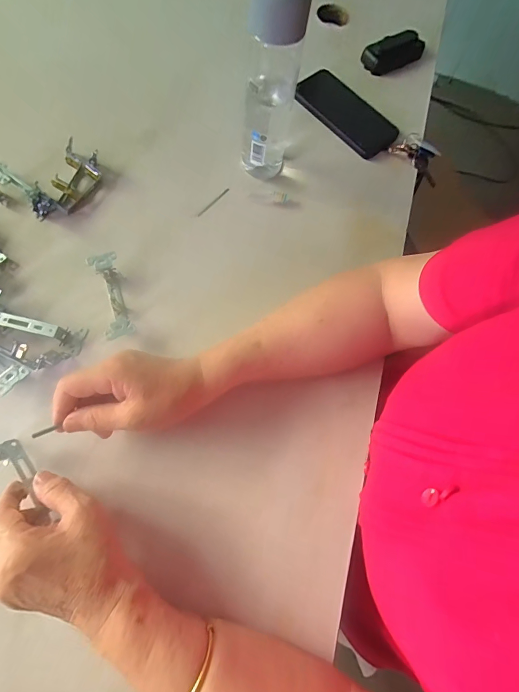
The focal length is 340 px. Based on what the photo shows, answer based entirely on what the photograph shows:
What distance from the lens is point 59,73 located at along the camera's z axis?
1.574ft

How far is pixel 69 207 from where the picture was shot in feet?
1.420

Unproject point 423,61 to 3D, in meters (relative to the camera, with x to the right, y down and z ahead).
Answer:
(0.291, -0.507, 0.608)

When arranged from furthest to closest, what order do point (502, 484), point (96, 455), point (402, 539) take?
point (96, 455)
point (402, 539)
point (502, 484)

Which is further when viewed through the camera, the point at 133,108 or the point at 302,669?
the point at 133,108

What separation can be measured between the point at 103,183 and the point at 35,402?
0.953ft

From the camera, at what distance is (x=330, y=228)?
48.4 centimetres

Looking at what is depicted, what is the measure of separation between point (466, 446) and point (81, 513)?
0.292 m

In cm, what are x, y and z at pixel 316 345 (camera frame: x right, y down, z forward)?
(6.0, 0.0, 35.9)

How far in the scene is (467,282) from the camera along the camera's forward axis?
0.264 m

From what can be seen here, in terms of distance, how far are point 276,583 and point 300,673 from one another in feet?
0.212

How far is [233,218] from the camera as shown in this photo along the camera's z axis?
1.527ft

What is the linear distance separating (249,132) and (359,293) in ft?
0.794

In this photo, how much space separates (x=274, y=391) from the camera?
0.374 meters

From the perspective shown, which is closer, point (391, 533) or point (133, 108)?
point (391, 533)

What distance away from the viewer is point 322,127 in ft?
1.693

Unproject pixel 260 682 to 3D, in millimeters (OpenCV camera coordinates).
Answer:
(1, 263, 267)

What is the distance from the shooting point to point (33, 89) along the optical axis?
48.7 centimetres

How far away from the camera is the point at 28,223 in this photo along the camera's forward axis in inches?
16.70

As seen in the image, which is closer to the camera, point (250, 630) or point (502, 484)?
point (502, 484)

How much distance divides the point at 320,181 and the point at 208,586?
0.511 m

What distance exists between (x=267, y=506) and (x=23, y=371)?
0.939ft

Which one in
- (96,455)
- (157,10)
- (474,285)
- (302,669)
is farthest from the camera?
(157,10)
